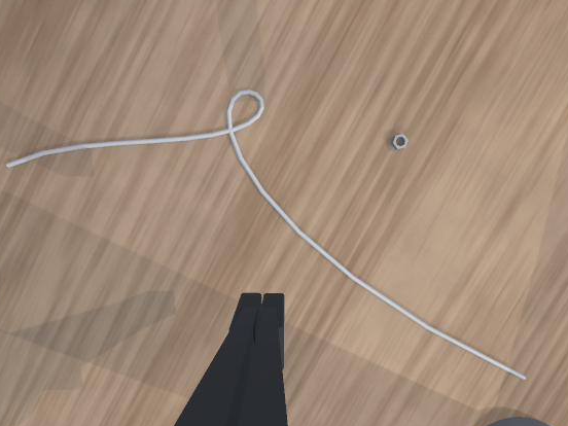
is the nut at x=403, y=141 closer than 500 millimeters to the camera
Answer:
yes
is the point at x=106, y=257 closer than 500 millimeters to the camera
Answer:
yes
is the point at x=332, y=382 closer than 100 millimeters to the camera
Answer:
no
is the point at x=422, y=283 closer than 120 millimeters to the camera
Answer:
no
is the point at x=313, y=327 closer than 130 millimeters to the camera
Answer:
no
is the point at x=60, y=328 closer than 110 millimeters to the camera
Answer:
no
